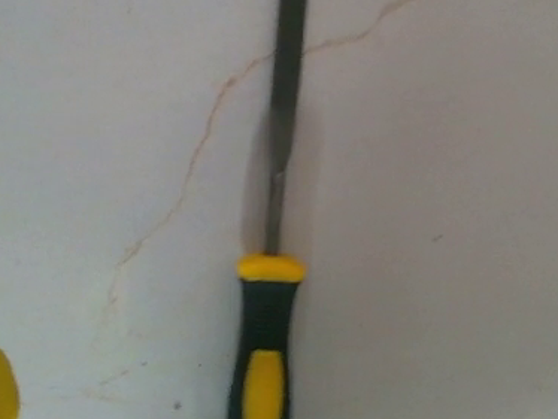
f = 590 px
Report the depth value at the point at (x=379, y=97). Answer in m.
0.152 m

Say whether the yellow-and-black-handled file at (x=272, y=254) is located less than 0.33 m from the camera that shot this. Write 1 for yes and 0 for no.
1

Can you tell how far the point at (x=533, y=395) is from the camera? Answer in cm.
16.5 cm

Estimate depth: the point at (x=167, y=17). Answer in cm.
14.4 cm

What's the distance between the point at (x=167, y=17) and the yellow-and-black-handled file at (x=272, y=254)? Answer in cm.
6.6 cm

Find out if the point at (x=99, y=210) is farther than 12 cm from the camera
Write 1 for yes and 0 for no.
1

